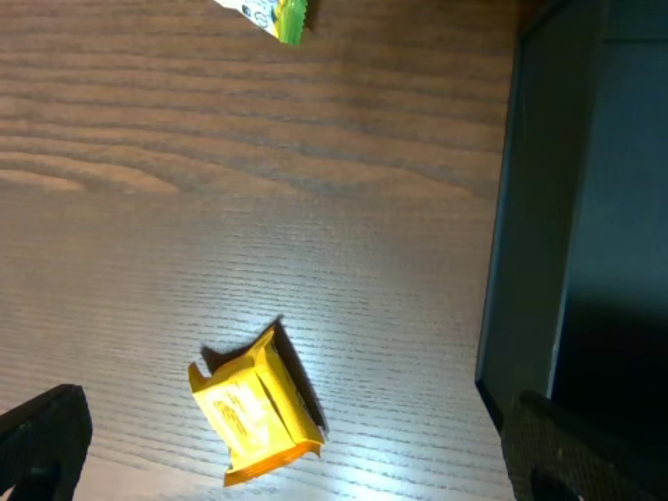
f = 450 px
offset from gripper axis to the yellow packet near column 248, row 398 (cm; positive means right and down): [-2.3, 10.6]
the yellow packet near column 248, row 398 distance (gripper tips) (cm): 15.6
